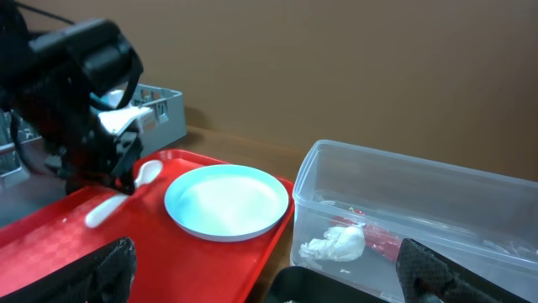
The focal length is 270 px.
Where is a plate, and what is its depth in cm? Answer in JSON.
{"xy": [227, 199], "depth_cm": 42.8}
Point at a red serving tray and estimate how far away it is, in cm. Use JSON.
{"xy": [195, 269], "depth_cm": 30.5}
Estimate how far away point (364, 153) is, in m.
0.403
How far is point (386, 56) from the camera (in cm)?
49.7
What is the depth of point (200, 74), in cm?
65.1
